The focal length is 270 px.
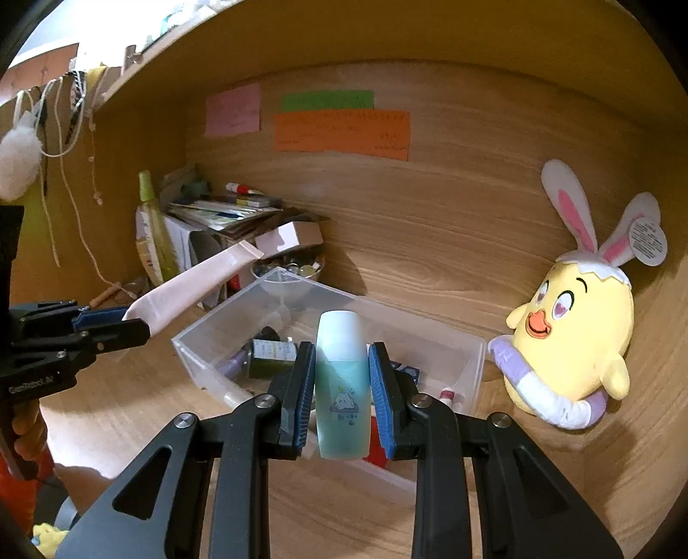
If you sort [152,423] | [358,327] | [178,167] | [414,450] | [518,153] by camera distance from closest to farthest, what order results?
[414,450] → [358,327] → [152,423] → [518,153] → [178,167]

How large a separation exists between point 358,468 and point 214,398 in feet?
0.611

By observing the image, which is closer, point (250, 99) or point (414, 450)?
point (414, 450)

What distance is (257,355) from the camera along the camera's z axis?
0.776 ft

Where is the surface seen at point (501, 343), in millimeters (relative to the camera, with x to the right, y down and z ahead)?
(170, 61, 237)

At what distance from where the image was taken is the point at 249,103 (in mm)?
346

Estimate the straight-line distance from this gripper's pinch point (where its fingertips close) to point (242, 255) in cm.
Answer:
11.4

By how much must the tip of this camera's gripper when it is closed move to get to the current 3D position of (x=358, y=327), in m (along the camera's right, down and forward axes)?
(0.008, -0.016, 0.001)

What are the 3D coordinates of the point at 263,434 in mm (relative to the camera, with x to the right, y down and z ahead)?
(-22, 44, 67)

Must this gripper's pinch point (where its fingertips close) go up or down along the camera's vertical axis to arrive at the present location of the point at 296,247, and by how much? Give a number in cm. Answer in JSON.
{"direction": "up", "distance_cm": 8.8}

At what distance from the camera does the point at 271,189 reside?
0.412 meters

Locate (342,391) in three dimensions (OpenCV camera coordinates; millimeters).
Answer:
(1, 44, 104)

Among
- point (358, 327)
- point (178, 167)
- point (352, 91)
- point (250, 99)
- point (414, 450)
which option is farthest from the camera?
point (178, 167)

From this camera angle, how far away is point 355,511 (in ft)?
0.522

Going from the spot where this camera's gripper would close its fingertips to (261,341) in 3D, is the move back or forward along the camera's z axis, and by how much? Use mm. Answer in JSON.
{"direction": "forward", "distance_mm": 120}

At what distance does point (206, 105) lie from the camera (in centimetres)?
38.0

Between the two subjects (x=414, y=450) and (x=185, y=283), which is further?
(x=185, y=283)

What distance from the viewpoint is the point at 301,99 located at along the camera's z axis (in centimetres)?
31.2

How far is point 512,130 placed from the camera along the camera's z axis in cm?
21.6

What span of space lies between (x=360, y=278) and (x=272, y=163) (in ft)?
0.770

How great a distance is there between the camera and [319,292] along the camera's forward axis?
1.008 feet

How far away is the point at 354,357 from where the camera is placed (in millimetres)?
113

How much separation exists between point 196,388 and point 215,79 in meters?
0.449

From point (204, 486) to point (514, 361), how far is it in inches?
9.95

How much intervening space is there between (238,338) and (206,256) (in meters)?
0.138

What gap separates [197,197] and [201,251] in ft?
0.544

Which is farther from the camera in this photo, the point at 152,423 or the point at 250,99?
the point at 250,99
